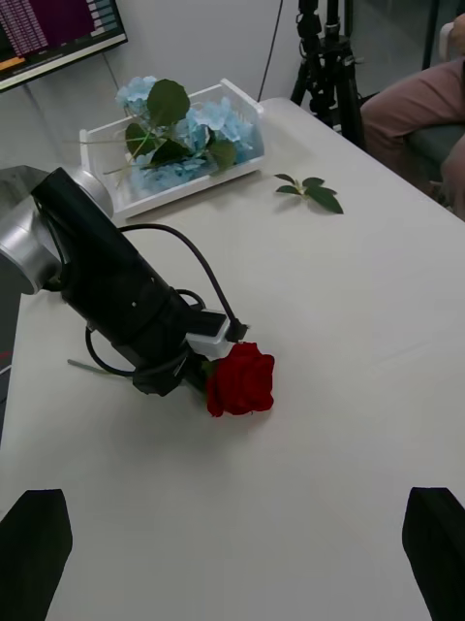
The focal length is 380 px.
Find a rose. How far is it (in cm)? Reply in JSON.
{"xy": [246, 380], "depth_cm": 41.2}
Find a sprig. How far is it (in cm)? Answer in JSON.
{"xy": [314, 188], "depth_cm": 71.2}
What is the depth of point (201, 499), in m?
0.390
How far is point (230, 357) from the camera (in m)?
0.420
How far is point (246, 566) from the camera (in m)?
0.343
